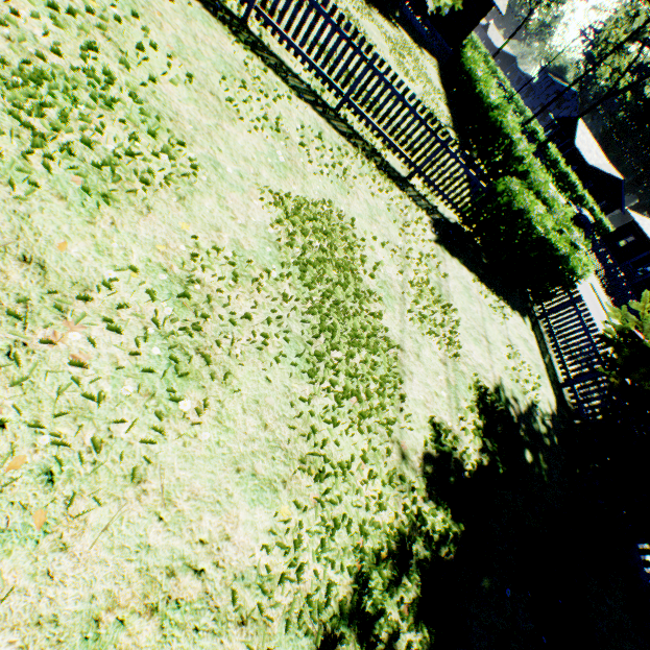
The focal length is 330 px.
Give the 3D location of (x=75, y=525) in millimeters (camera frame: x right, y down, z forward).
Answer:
(-1550, 1246, 2056)

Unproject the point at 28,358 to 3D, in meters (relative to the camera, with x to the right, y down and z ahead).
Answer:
(-2.04, 0.23, 2.29)

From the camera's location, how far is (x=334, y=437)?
3.60 meters

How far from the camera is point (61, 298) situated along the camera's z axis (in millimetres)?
2576

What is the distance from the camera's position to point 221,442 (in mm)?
2837

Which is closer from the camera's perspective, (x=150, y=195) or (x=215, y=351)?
(x=215, y=351)

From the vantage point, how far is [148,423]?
8.40 feet

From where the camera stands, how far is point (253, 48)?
6.73 meters

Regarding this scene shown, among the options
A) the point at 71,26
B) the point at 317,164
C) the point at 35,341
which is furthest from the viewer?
the point at 317,164

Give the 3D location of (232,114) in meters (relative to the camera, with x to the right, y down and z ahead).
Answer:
(-1.44, -3.27, 5.20)

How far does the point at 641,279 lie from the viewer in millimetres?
31293

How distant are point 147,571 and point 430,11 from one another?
103 feet

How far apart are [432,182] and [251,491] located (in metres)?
8.83

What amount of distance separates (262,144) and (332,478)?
4971 mm

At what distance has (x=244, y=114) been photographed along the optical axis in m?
5.43

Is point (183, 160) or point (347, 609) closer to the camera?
point (347, 609)

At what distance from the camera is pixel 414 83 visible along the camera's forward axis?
15.9 metres

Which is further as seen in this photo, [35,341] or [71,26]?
[71,26]

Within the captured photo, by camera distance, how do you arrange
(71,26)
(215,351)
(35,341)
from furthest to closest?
(71,26) → (215,351) → (35,341)

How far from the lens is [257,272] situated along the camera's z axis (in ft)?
13.1

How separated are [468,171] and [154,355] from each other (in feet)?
29.1

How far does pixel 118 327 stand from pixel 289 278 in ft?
6.89

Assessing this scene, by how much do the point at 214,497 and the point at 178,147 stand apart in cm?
397
